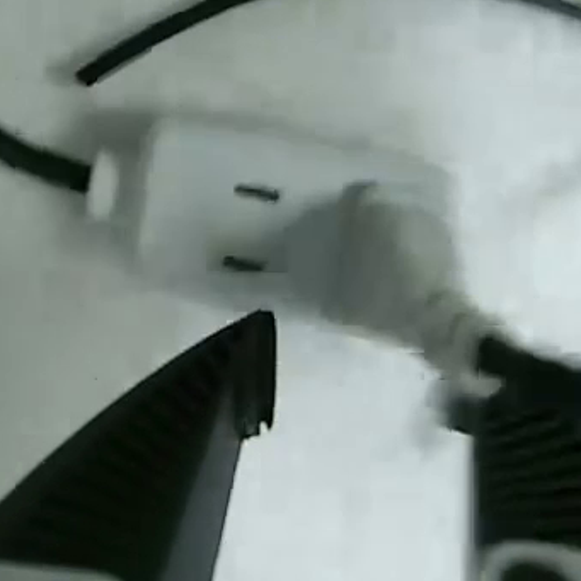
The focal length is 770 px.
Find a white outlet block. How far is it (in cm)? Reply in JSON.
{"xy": [225, 208], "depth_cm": 12.4}
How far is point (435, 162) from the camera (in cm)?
13.9
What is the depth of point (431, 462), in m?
0.145
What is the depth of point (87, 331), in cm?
13.6
